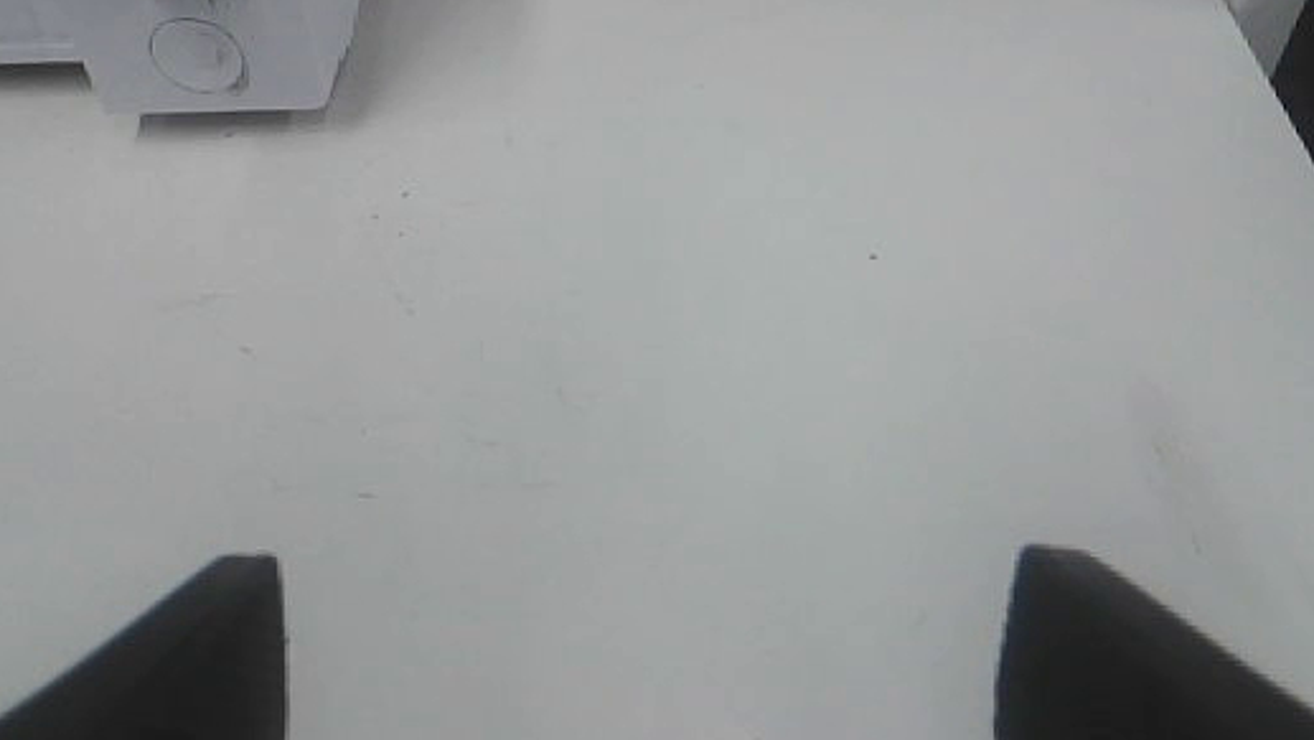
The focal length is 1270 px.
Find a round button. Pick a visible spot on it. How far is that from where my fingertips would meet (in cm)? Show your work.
Where the fingertips would meet: at (644, 642), depth ≈ 12.0 cm
Round button: at (199, 57), depth ≈ 50.2 cm
Forward = object depth - fingertip depth = 50.2 - 12.0 = 38.2 cm
Right of the fingertips ≈ -17.4 cm
Down from the fingertips ≈ -13.2 cm
Straight-line distance = sqrt(forward^2 + right^2 + down^2) = sqrt(38.2^2 + (-17.4)^2 + (-13.2)^2) = 44.0 cm
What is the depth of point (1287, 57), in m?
0.600
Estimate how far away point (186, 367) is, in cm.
45.7
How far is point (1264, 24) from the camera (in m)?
0.587
